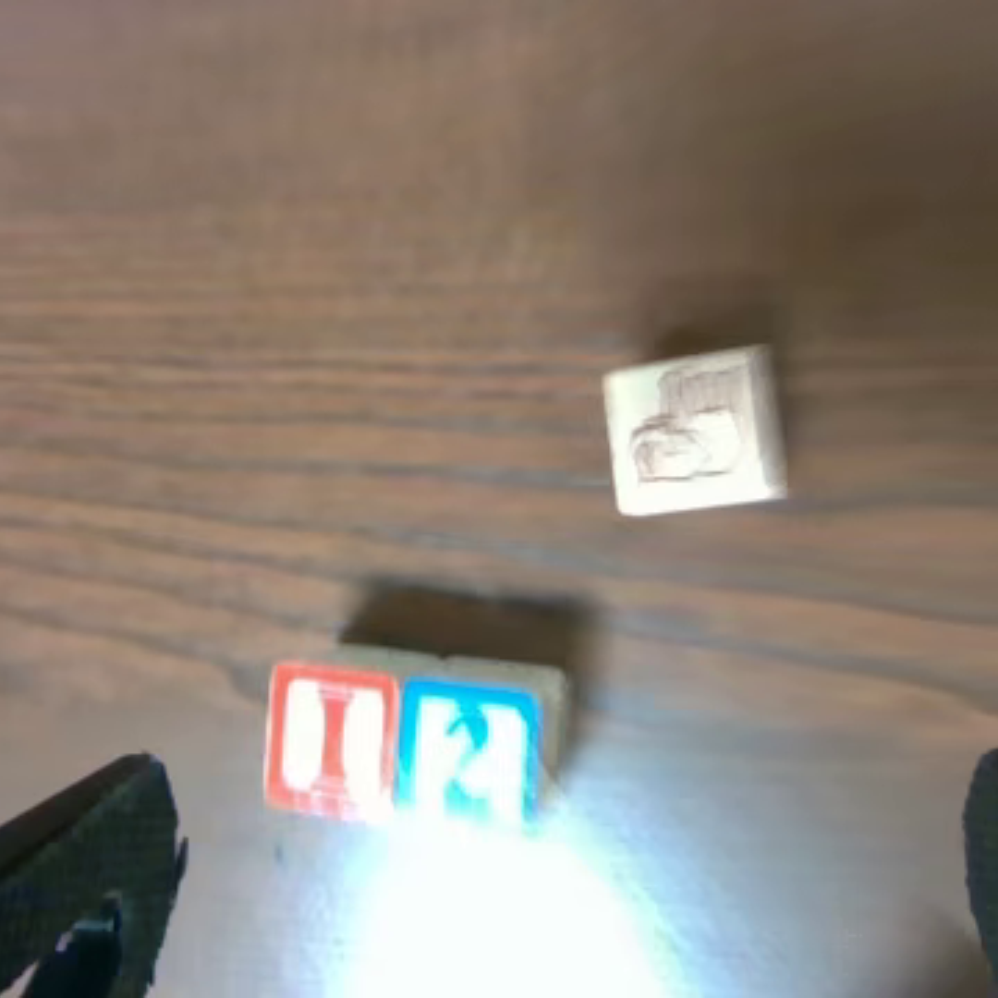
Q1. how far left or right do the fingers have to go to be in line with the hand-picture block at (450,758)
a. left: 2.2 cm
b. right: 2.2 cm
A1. a

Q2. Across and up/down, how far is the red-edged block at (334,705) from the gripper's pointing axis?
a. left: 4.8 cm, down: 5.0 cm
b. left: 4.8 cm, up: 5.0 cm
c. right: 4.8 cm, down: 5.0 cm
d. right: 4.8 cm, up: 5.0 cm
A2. a

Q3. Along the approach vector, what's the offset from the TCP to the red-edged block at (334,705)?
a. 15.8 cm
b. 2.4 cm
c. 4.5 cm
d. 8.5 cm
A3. d

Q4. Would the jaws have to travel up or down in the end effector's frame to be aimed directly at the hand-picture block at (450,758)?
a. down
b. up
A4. a

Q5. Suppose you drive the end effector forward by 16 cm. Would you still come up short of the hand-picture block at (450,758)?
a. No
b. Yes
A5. a

